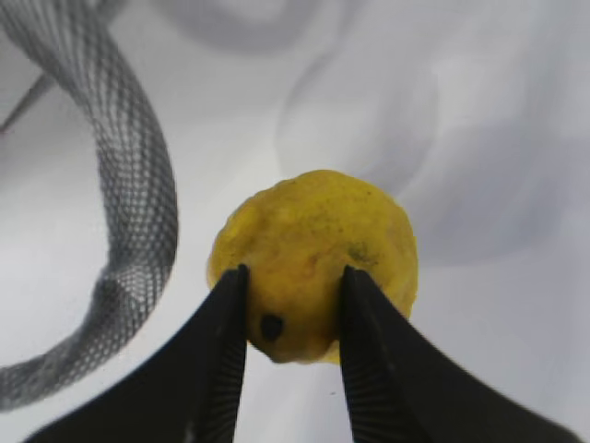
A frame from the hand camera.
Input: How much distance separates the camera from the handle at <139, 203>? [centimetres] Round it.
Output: approx. 11 centimetres
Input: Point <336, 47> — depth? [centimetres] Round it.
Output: approx. 24 centimetres
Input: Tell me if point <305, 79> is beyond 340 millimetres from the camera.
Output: no
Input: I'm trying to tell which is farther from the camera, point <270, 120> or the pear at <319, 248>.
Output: point <270, 120>
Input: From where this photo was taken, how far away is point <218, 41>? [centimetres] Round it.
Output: approx. 24 centimetres
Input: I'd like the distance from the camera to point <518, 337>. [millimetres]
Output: approx. 256 millimetres
